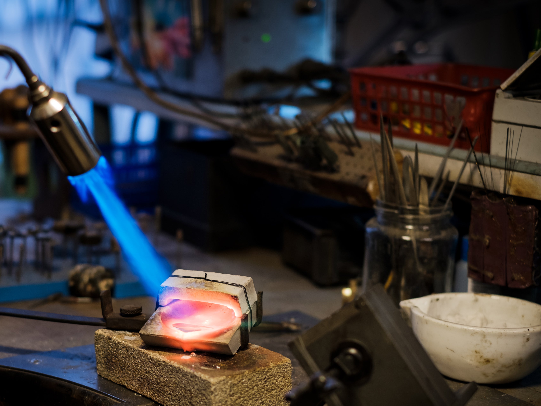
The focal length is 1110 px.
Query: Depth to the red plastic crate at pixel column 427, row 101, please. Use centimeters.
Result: about 118.6 centimeters
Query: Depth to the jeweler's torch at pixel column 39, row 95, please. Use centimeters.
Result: about 95.5 centimeters
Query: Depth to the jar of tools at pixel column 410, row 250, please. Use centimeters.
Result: about 111.4 centimeters
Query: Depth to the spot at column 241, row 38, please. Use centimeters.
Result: about 170.6 centimeters
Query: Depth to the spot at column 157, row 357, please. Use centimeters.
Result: about 92.7 centimeters
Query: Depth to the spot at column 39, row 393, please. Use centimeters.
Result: about 100.9 centimeters
